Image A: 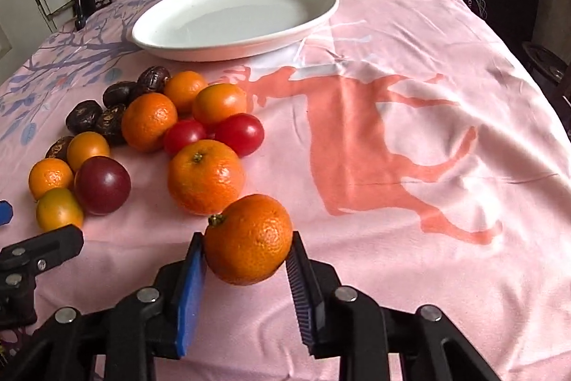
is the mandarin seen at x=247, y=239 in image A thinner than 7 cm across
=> Yes
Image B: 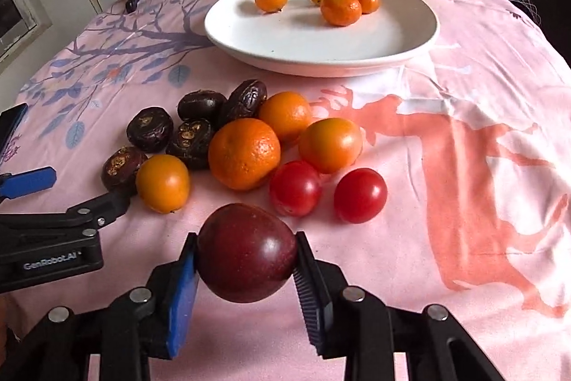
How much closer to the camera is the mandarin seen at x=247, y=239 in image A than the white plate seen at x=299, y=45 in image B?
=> 16.9 cm
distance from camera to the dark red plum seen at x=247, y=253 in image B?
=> Roughly 10.0 cm
